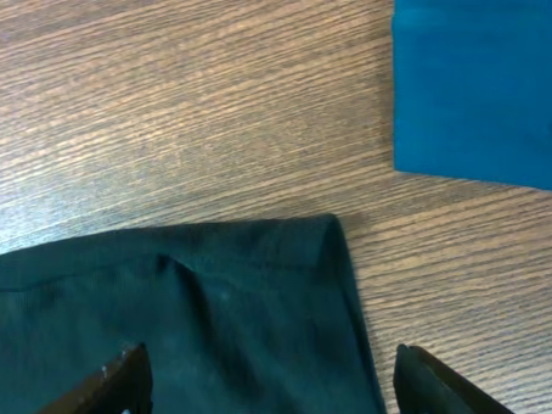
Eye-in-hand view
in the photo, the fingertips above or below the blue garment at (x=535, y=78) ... below
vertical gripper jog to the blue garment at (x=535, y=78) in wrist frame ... 0.058 m up
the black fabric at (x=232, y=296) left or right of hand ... left
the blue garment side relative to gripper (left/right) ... right
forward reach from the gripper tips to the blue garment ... 0.078 m
